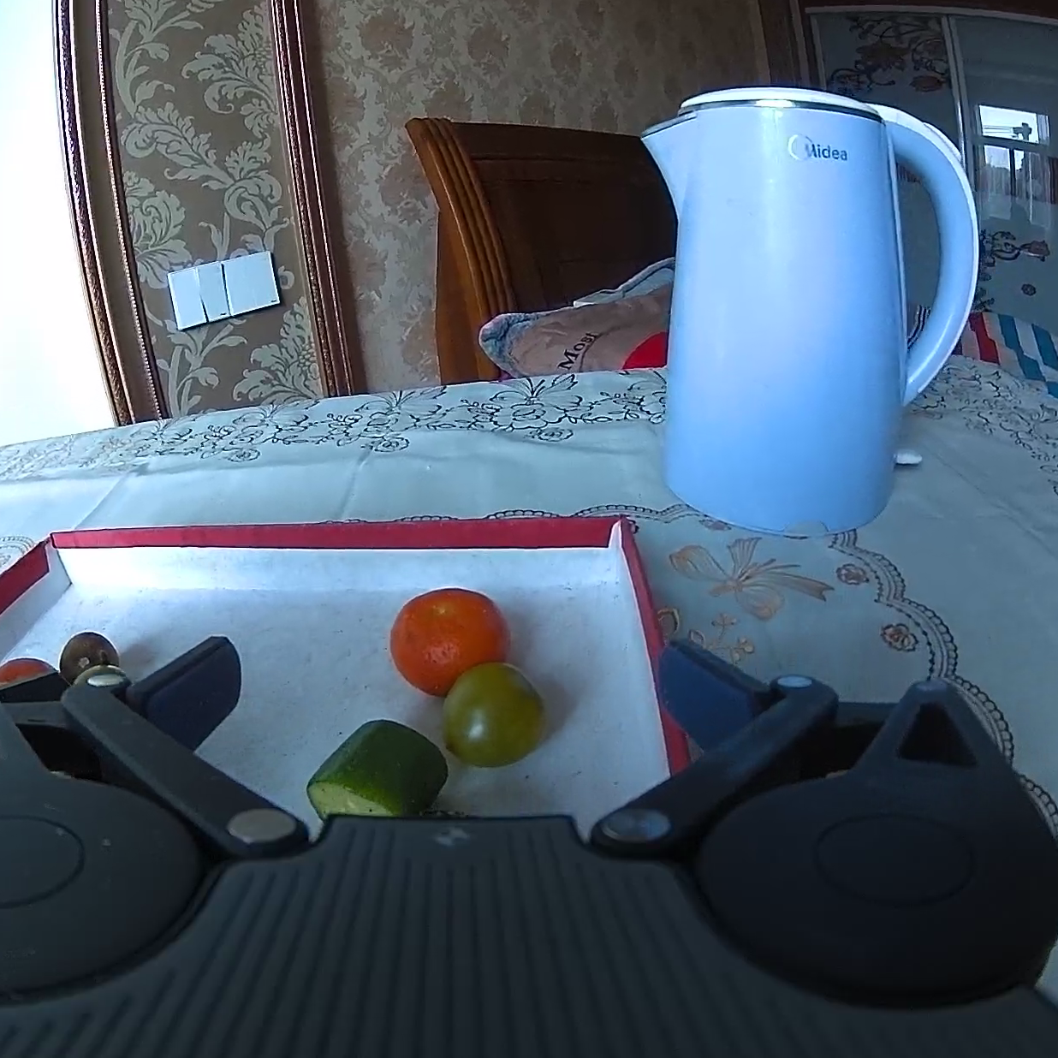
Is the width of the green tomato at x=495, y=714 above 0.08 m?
nope
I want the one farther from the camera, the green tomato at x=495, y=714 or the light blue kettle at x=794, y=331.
Checking the green tomato at x=495, y=714 against the light blue kettle at x=794, y=331, the farther from the camera turns out to be the light blue kettle.
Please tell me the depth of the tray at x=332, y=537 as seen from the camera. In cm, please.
The tray at x=332, y=537 sits 30.1 cm from the camera.
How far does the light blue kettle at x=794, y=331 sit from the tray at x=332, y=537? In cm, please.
A straight line from the tray at x=332, y=537 to the light blue kettle at x=794, y=331 would be 25.1 cm long.
